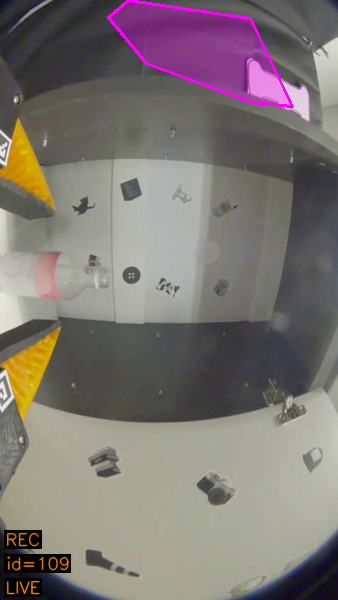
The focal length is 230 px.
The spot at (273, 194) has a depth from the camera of forty-three centimetres.
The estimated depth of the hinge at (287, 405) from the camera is thirty centimetres.
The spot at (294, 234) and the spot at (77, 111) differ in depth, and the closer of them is the spot at (77, 111).
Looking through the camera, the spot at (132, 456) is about twenty-four centimetres away.
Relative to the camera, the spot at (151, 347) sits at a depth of forty-six centimetres.
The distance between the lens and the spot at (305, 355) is thirty-eight centimetres.
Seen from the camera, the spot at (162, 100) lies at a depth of eleven centimetres.
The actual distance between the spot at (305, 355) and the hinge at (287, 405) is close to thirteen centimetres.
